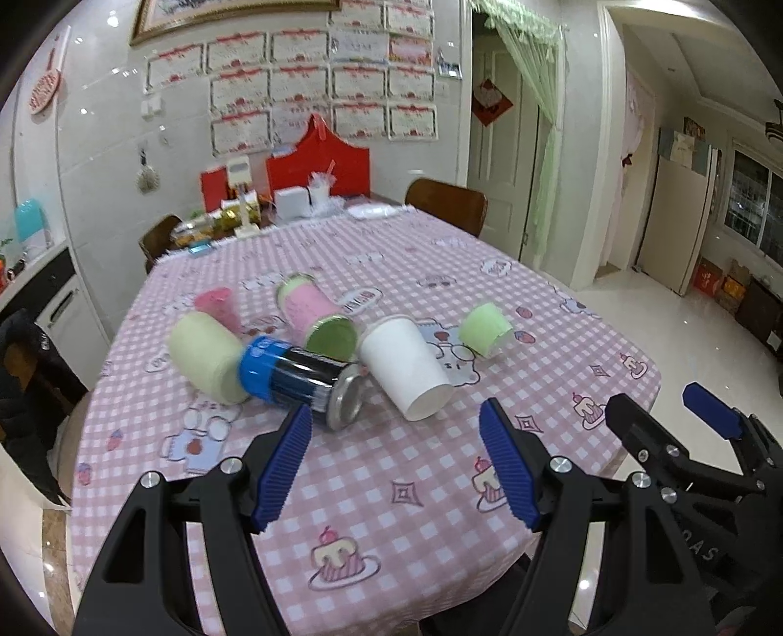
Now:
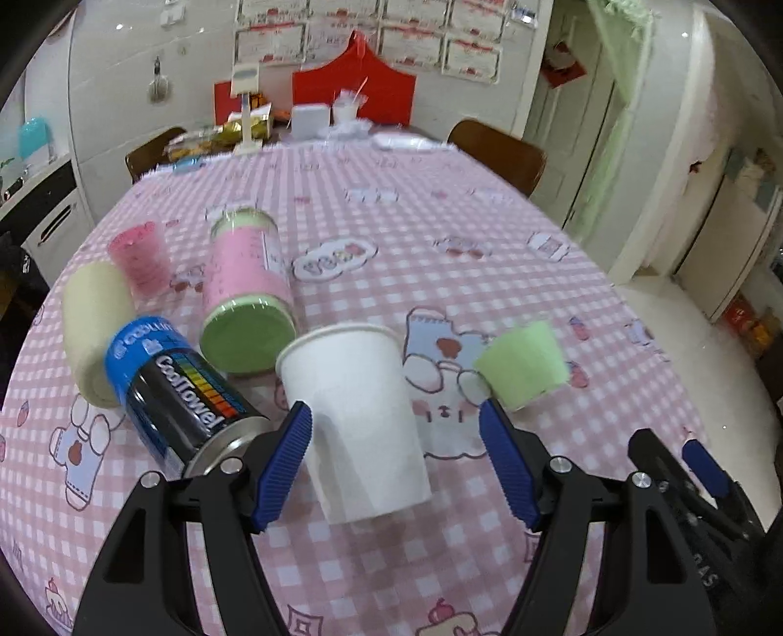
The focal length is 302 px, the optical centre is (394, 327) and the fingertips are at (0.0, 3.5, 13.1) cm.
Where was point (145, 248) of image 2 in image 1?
[227, 304]
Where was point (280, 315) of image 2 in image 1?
[350, 324]
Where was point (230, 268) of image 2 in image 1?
[312, 304]
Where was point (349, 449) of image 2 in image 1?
[407, 382]
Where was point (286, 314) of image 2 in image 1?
[353, 323]
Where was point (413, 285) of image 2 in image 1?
[411, 308]
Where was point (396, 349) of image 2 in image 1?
[417, 327]
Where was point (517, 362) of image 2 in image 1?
[479, 326]
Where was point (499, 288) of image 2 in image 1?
[466, 300]
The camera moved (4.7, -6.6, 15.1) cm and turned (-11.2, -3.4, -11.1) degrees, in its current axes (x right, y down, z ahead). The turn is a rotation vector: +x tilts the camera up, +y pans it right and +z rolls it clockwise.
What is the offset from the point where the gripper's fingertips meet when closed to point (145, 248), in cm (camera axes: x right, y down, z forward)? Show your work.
In image 1: (227, 304)
Lens distortion: too large to triangulate
Estimated depth: about 19.9 cm
Right of the camera: about -22.8 cm
Down from the camera: about -7.2 cm
From the fingertips = (right, down, depth) - fingertips = (-22.8, -7.2, 19.9) - (0.0, 3.5, 13.1) = (-22.8, -10.7, 6.8) cm
If I closed now, would that point be between the fingertips? no
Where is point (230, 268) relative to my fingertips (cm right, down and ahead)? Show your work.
In image 1: (312, 304)
Lens distortion: too large to triangulate
Estimated depth: about 17.2 cm
Right of the camera: about -10.6 cm
Down from the camera: about -3.8 cm
From the fingertips = (right, down, depth) - fingertips = (-10.6, -3.8, 17.2) - (0.0, 3.5, 13.1) = (-10.6, -7.3, 4.1) cm
If I closed now, would that point be between the fingertips? no
